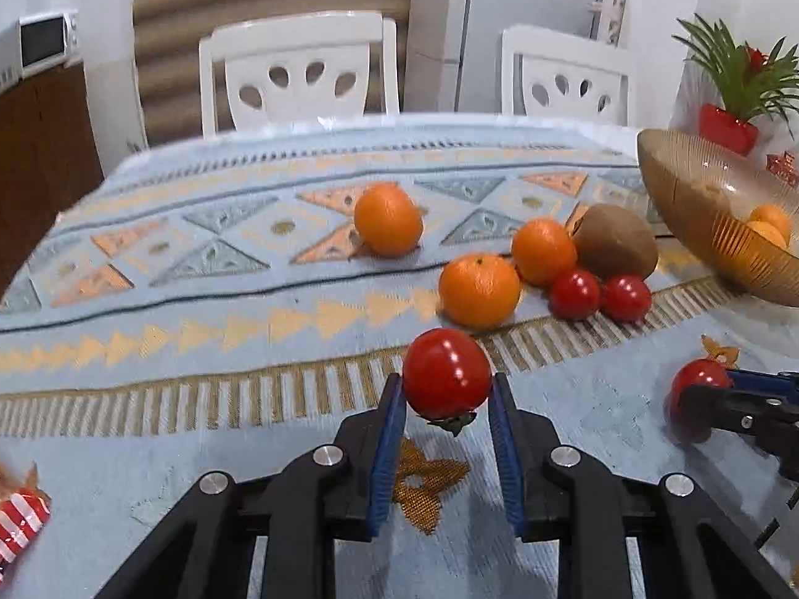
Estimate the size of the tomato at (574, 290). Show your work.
Actual span ≈ 2.8 cm
Edge pixels: (574, 270), (574, 320)
Span in pixels = 320 - 270 = 50 px
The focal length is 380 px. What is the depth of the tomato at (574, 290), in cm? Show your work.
Distance = focal length · actual span / span in pixels = 380 · 2.8 / 50 = 21.3 cm
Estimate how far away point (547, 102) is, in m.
0.701
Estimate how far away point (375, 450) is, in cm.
8.0
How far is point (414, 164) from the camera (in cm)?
33.8
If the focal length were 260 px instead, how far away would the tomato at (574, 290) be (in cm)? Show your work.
Distance = focal length · actual span / span in pixels = 260 · 2.8 / 50 = 14.6 cm
